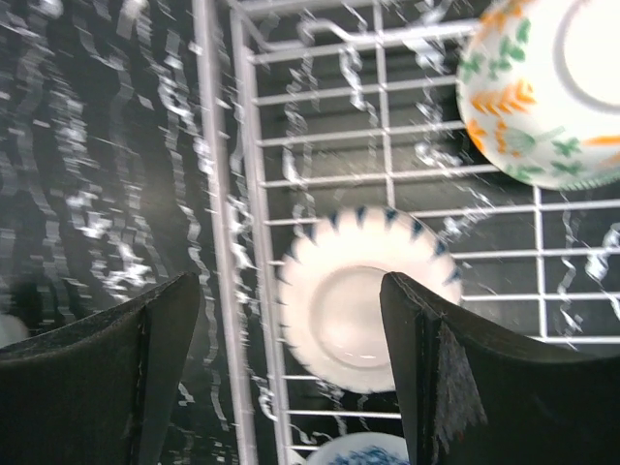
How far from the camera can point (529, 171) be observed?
0.210 meters

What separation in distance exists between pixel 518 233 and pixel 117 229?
316 millimetres

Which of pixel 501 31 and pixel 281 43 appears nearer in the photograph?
pixel 501 31

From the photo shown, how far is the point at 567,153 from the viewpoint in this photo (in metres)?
0.185

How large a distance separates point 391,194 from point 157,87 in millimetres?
205

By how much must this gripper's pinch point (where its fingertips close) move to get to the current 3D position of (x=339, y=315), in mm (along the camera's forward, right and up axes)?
(46, 23, -24)

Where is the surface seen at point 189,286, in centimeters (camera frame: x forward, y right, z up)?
(13.4, -4.3, -1.8)

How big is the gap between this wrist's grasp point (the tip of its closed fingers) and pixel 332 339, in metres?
0.064

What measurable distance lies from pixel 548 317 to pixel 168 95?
1.089ft

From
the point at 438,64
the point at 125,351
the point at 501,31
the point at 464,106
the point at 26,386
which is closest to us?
the point at 26,386

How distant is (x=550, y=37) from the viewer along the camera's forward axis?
16.8 cm

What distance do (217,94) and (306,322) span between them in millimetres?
196

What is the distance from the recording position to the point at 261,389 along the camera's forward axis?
0.313m

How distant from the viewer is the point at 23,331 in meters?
0.346

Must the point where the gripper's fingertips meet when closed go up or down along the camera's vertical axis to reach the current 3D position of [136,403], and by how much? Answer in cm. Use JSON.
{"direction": "down", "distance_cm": 2.4}

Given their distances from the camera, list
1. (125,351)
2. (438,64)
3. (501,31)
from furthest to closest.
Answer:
(438,64), (501,31), (125,351)

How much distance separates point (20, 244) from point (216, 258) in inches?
7.51

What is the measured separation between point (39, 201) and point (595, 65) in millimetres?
405

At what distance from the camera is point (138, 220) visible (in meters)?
0.319

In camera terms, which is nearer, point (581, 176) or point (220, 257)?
point (581, 176)

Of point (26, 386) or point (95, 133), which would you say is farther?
point (95, 133)

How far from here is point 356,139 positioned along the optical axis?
28.0cm

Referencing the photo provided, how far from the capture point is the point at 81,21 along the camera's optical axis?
0.311m

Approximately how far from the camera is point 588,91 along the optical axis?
0.163 m

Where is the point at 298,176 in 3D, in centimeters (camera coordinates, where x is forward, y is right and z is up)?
(29.0, -0.9, 4.5)

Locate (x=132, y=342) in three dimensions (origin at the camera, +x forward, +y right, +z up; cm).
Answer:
(8.9, -4.2, -2.5)

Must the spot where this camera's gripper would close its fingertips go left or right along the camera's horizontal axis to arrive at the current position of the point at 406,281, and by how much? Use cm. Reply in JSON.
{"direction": "right", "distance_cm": 4.1}
